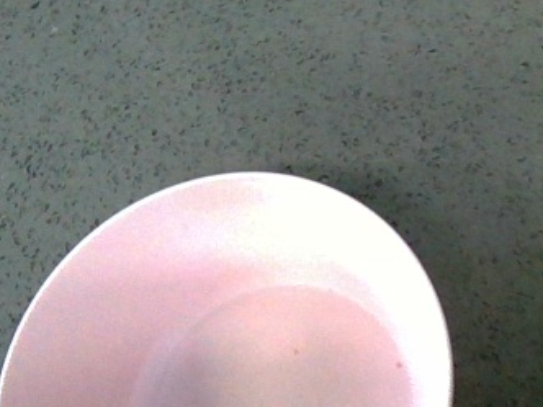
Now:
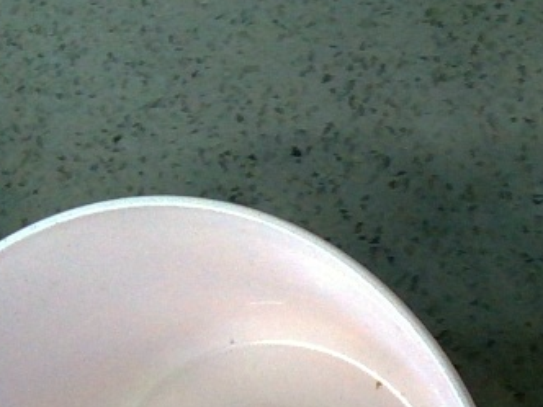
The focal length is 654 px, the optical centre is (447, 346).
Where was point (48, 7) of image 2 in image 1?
out of view
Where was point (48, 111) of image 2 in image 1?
out of view
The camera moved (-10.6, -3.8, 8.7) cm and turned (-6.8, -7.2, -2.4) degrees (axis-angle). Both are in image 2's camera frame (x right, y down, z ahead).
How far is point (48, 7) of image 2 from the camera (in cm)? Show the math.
In image 1: out of view, so can't triangulate
Estimated depth ≈ 18.7 cm
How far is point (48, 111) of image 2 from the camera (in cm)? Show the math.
In image 1: out of view, so can't triangulate
Estimated depth ≈ 17.9 cm
